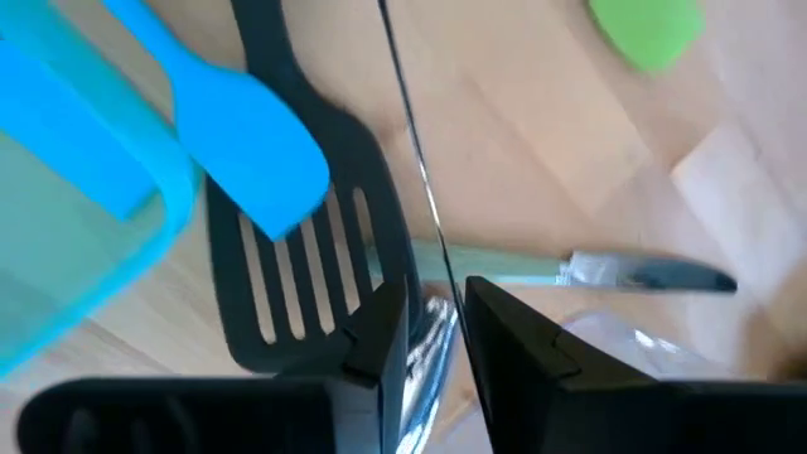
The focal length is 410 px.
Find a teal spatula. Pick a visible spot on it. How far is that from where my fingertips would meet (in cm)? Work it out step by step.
Where the fingertips would meet: pixel (442, 295), depth ≈ 10.9 cm
Teal spatula: pixel (245, 138), depth ≈ 15.6 cm
Ahead = object depth − fingertip depth = 15.6 − 10.9 = 4.7 cm
Right of the fingertips ≈ -7.1 cm
Down from the fingertips ≈ -5.2 cm
Straight-line distance = √(ahead² + right² + down²) = √(4.7² + (-7.1)² + (-5.2)²) = 10.0 cm
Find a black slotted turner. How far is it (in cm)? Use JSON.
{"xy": [351, 150], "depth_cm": 17.1}
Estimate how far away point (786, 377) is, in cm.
26.6
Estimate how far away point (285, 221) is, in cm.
16.4
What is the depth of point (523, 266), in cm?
20.2
